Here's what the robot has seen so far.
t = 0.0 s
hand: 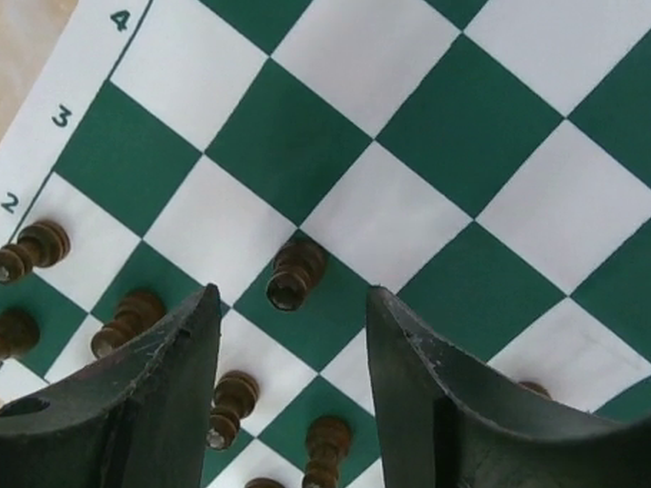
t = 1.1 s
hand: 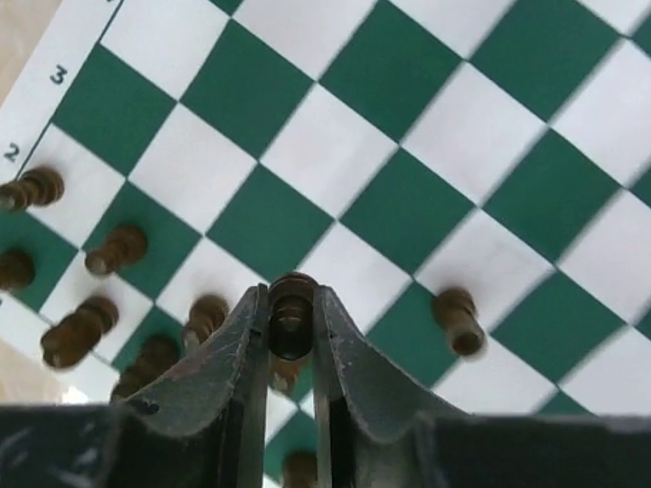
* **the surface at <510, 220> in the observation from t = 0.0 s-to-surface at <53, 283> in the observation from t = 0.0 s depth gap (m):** 0.03
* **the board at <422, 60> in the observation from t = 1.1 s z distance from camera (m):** 0.19
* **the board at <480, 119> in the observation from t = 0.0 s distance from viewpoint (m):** 0.16
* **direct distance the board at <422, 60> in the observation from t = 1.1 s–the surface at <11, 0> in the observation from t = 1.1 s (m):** 0.15
